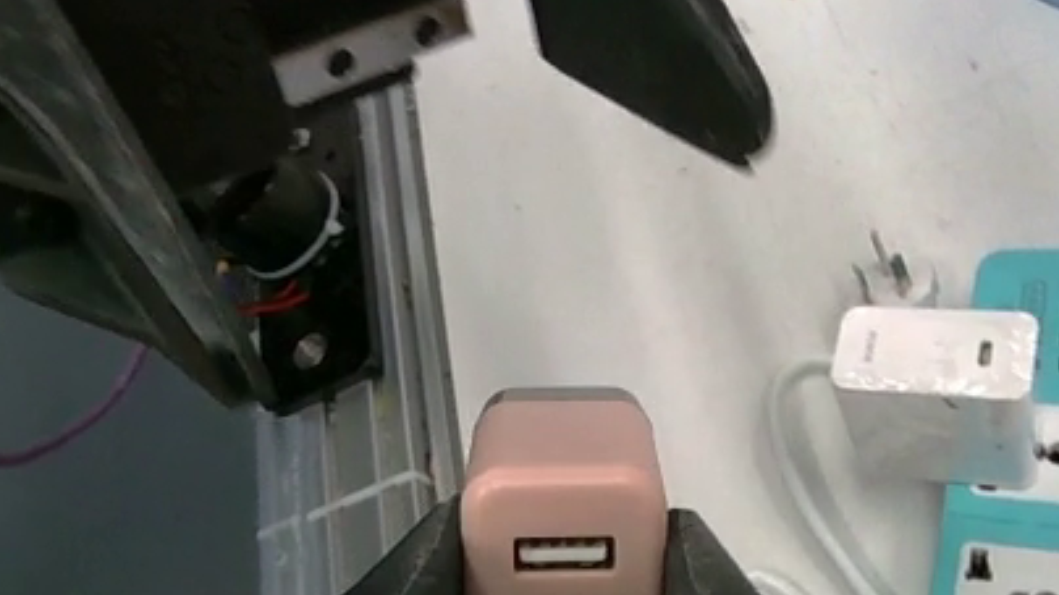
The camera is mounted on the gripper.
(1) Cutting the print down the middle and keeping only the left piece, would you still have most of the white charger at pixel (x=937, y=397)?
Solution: no
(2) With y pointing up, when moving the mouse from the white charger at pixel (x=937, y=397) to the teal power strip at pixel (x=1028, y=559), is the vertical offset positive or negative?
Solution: negative
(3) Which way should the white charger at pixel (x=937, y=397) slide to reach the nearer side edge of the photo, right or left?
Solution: right
